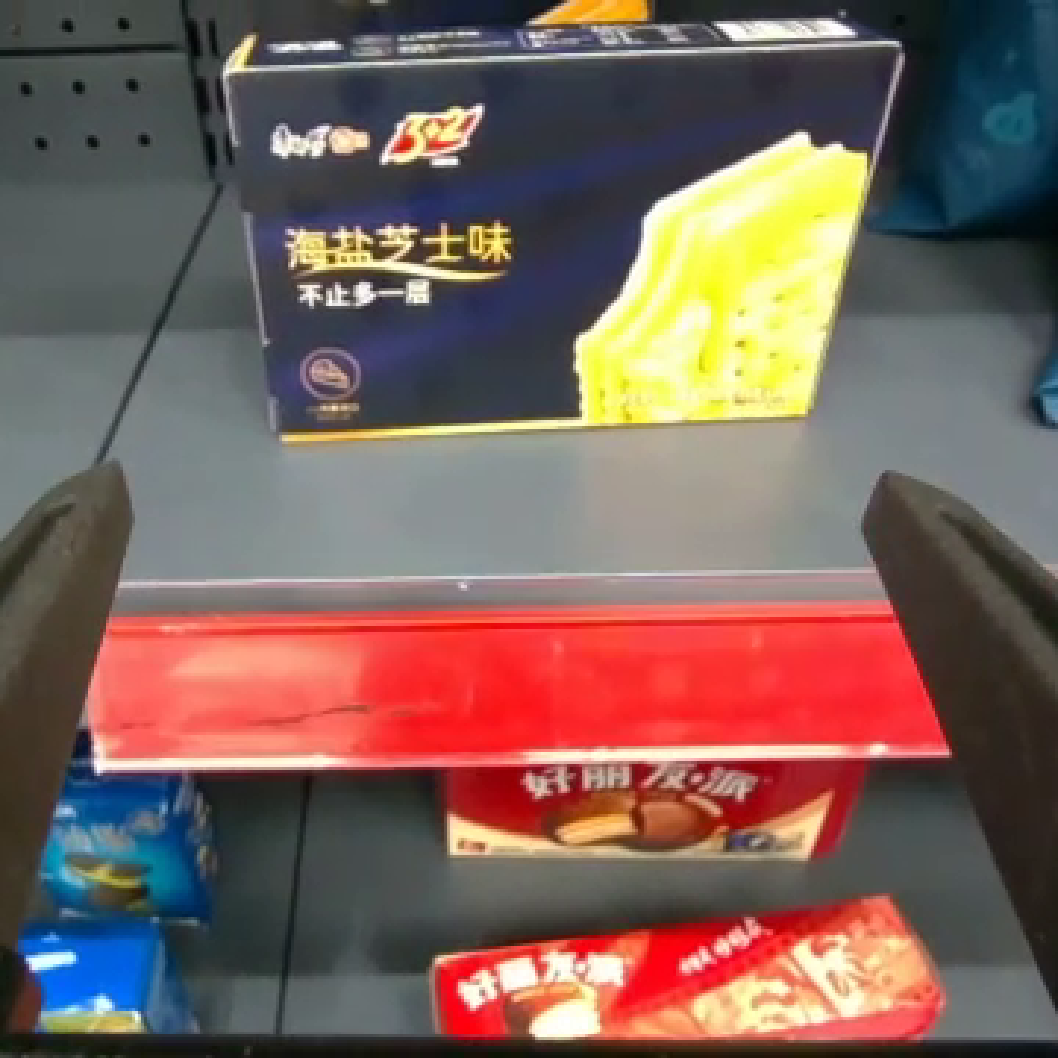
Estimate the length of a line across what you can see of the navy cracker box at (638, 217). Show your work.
Physical size ≈ 17.1 cm
Edge pixels: (249, 235), (865, 207)
Size in pixels = √((865 − 249)² + (235 − 207)²) = 617 px
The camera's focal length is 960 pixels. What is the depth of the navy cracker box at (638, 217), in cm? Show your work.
Depth = focal length × physical size / size in pixels = 960 × 17.1 / 617 = 26.6 cm
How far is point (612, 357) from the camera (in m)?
0.29
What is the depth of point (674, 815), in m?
0.62
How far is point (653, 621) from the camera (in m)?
0.24
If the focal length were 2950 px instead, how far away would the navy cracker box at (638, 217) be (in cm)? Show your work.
Depth = focal length × physical size / size in pixels = 2950 × 17.1 / 617 = 81.8 cm
